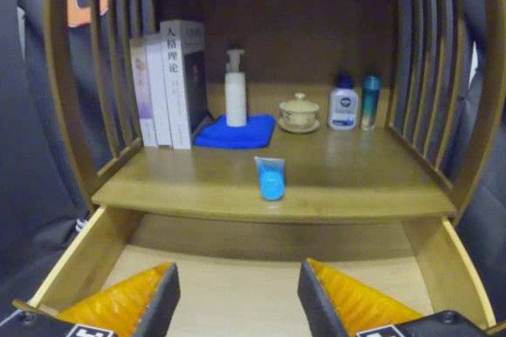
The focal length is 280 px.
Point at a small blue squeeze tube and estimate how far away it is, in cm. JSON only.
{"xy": [269, 166], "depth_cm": 37.8}
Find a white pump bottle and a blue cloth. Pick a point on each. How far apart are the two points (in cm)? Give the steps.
White pump bottle: pixel (235, 76), depth ~ 54.2 cm
Blue cloth: pixel (247, 137), depth ~ 50.6 cm
Gap across the image ~ 14.6 cm
Depth gap = 54.2 - 50.6 = 3.6 cm
Distance = sqrt(gap across the image**2 + depth gap**2) = sqrt(14.6**2 + 3.6**2) = 15.0 cm
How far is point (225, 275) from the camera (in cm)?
36.2
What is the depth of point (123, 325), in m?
0.078
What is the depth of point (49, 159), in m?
1.012
